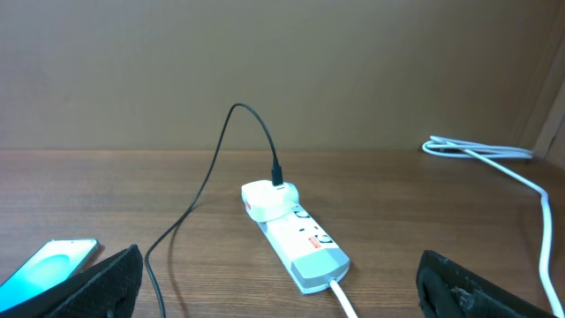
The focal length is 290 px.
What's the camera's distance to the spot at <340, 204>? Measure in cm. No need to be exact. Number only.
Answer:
45
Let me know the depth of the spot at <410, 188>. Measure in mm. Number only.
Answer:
499
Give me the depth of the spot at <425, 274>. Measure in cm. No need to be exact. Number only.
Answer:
9
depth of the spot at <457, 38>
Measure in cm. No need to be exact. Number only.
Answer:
55
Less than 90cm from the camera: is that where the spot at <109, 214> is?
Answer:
yep
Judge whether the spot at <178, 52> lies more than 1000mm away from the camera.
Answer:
nope
